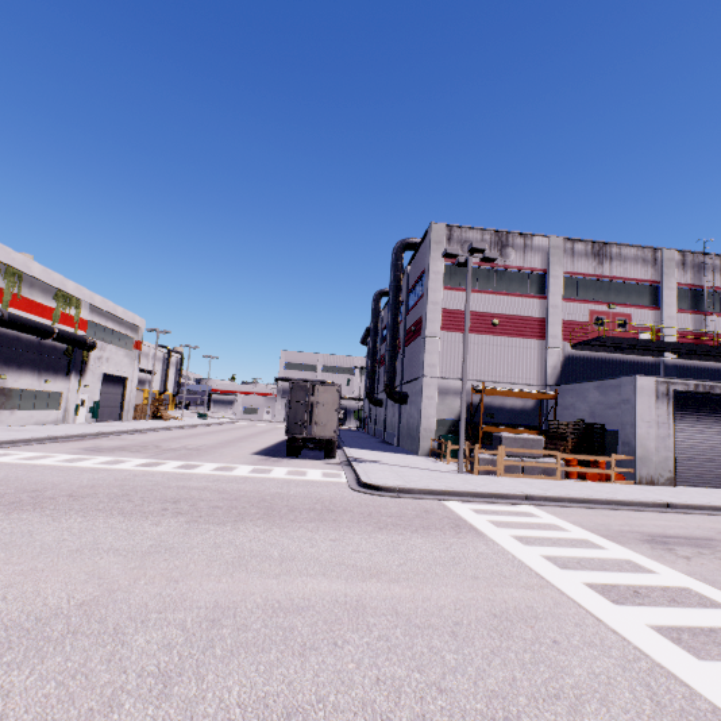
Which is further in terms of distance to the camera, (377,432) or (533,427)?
(377,432)

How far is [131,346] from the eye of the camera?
45318 millimetres

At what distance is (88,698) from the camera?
348 centimetres

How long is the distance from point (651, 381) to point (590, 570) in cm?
1532

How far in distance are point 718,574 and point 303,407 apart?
56.0ft

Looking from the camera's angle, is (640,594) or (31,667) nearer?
(31,667)

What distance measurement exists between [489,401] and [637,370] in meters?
10.4

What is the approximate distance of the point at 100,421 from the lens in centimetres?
4046

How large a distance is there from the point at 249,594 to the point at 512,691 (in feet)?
11.0

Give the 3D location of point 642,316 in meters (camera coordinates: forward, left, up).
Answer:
(28.78, -18.86, 2.89)

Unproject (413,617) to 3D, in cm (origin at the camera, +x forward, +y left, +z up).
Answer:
(528, -67, -320)

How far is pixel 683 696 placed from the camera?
402 cm

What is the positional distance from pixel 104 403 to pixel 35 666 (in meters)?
42.8

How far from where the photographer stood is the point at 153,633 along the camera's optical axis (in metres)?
4.52

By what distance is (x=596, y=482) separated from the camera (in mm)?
18741

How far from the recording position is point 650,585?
23.0ft

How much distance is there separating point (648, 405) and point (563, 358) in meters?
8.86

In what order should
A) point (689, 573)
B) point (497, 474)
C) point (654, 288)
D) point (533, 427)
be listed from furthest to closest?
point (654, 288)
point (533, 427)
point (497, 474)
point (689, 573)

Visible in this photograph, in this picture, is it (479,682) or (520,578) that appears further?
(520,578)

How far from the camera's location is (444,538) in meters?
9.05

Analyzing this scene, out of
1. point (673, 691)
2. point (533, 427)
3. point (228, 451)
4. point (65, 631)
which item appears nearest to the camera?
point (673, 691)

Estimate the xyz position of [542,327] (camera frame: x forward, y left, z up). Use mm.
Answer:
(28099, -11868, 2113)

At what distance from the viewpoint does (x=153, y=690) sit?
3.62 m
